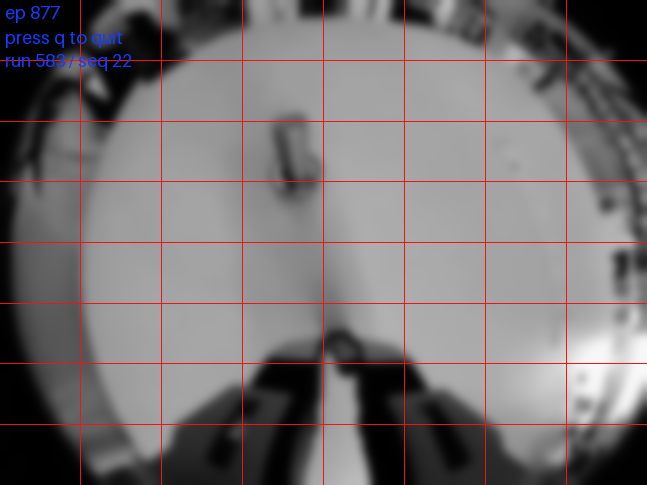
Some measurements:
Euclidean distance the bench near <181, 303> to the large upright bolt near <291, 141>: 0.140 m
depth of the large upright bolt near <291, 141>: 0.102 m
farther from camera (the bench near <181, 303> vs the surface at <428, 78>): the surface at <428, 78>
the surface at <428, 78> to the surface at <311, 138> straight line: 0.220 m
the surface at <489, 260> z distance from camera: 0.155 m
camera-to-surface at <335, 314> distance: 0.139 m
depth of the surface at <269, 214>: 0.152 m
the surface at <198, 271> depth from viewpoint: 0.139 m
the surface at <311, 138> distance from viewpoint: 0.170 m
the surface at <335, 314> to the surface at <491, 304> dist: 0.139 m
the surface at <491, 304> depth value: 0.146 m
